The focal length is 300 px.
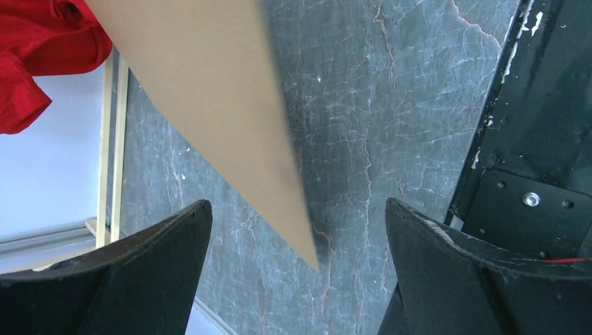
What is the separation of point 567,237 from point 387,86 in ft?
0.593

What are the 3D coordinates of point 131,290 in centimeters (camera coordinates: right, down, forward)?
(-4.4, 3.2, 7.8)

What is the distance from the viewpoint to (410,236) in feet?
0.374

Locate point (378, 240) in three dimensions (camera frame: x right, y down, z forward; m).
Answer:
(0.077, 0.072, 0.300)

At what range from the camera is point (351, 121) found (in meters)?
0.308

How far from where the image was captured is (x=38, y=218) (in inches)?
25.40

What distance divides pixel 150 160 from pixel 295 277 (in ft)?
1.167

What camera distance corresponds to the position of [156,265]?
91mm

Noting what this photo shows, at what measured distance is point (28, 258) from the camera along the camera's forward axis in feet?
1.983

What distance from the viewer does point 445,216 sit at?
0.859ft

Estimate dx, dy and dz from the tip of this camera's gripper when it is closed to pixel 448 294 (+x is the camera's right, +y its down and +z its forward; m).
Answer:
(0.044, 0.017, -0.064)

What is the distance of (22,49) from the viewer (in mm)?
379

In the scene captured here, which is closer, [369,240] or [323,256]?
[369,240]

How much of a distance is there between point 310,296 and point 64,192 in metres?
0.633

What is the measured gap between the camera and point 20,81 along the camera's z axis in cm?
36.2

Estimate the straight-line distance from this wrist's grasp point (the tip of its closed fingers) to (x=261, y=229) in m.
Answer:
0.257

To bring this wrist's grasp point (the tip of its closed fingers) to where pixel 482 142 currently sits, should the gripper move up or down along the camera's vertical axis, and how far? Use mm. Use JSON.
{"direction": "up", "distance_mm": 40}

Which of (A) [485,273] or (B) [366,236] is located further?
(B) [366,236]

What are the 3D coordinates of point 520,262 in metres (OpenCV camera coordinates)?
(0.055, 0.023, 0.075)

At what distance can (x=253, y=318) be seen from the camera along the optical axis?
0.416m

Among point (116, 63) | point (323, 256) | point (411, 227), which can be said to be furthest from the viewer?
point (116, 63)

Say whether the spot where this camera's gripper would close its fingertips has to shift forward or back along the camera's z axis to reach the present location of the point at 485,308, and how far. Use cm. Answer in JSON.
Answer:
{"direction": "back", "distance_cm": 8.1}

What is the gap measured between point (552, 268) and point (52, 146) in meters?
0.806

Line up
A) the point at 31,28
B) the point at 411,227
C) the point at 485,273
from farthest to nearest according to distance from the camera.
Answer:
1. the point at 31,28
2. the point at 411,227
3. the point at 485,273

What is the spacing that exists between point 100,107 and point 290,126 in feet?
1.740

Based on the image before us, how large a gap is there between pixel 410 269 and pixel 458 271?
0.115 ft
